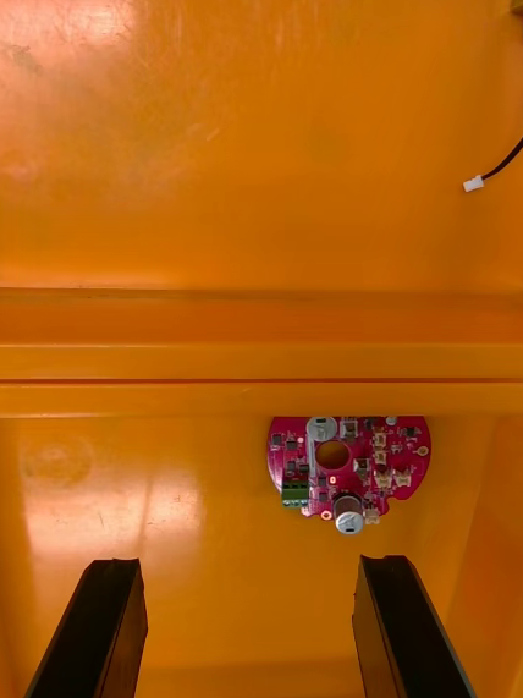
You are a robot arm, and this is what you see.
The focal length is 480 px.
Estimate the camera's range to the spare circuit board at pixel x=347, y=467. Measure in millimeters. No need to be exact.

about 276 millimetres

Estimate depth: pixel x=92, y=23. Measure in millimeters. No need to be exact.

about 197 millimetres

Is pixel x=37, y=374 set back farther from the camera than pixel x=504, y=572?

no

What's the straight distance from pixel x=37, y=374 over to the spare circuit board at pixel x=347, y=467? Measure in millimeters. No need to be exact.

about 175 millimetres

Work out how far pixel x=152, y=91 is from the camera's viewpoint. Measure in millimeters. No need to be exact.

about 208 millimetres

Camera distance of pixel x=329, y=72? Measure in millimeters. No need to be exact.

about 212 millimetres

